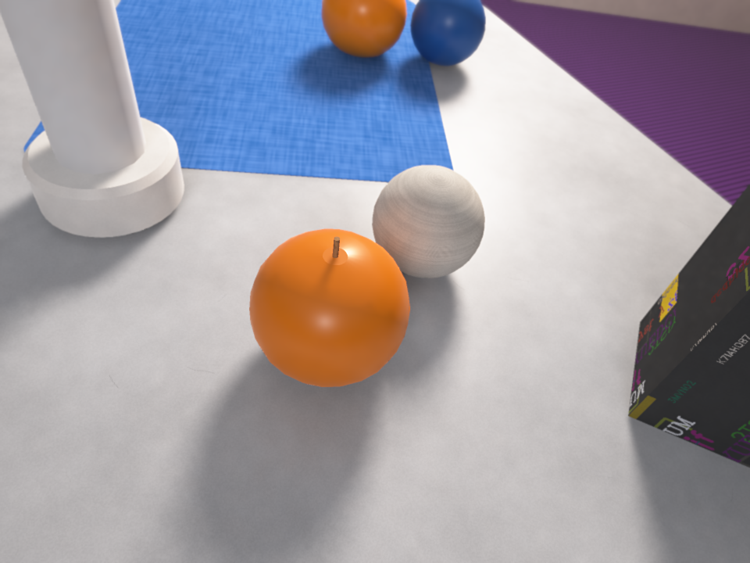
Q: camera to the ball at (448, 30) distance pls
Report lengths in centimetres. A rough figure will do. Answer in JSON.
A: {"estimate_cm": 45}
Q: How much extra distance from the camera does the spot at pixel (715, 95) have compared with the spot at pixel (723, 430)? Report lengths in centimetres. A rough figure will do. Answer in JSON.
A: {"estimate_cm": 194}
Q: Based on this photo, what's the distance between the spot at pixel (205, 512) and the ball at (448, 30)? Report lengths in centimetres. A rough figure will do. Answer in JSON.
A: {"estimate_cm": 41}
